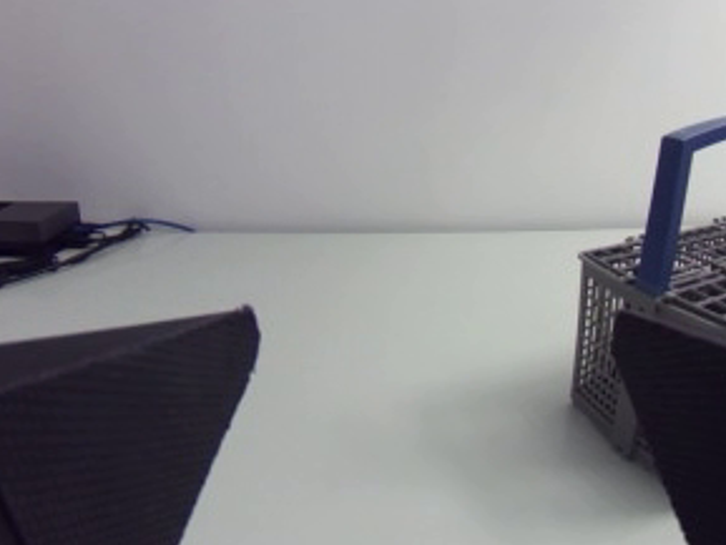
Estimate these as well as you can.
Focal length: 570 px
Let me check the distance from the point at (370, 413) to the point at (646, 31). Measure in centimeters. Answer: Best guess: 64.1 cm.
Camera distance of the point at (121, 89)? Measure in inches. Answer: It's about 30.7 in away.
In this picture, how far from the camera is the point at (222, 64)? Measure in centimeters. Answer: 75.2 cm or so.
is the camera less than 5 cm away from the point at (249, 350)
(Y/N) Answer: N
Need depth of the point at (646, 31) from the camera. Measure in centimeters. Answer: The point at (646, 31) sits about 67.2 cm away.
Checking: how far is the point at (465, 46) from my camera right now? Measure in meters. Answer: 0.712 m from the camera.
